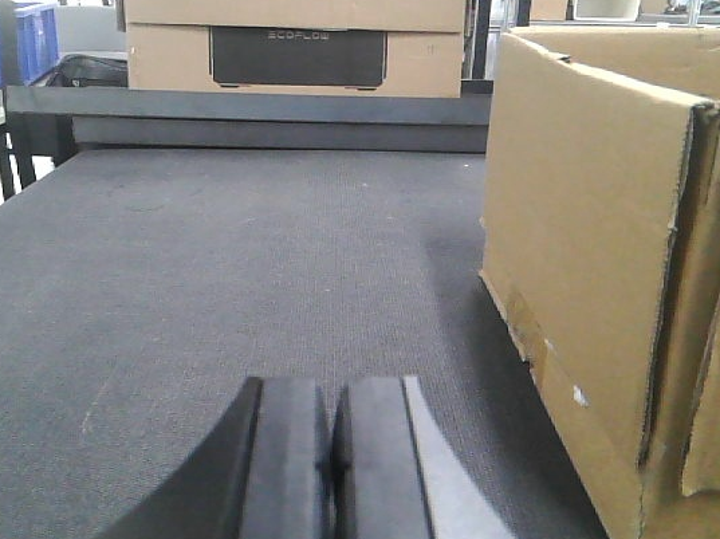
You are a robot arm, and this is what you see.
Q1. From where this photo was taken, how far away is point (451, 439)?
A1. approx. 37.0 centimeters

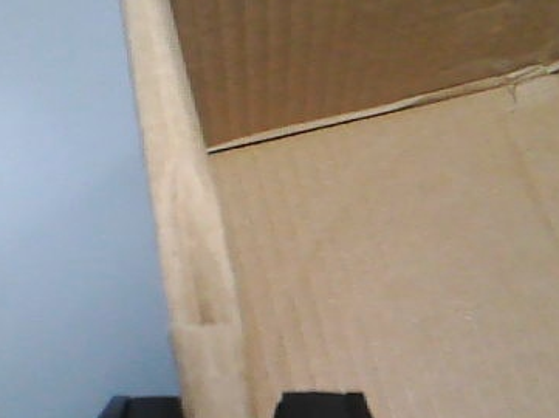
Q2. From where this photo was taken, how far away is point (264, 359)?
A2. approx. 29.1 centimeters

